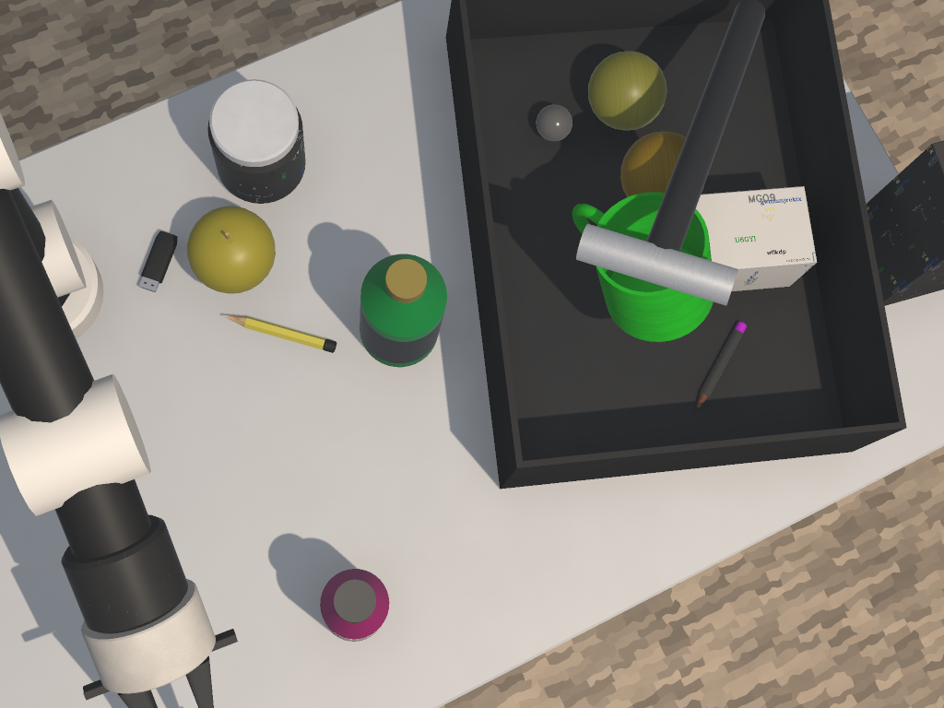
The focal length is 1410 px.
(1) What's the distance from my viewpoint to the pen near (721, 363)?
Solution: ~118.5 centimeters
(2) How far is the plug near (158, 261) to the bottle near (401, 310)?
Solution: ~24.1 centimeters
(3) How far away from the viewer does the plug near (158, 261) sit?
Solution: ~116.5 centimeters
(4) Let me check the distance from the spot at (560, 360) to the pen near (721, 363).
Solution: ~13.5 centimeters
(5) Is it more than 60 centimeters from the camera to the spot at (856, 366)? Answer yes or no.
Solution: yes
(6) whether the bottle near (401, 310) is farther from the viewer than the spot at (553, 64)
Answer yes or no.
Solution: no
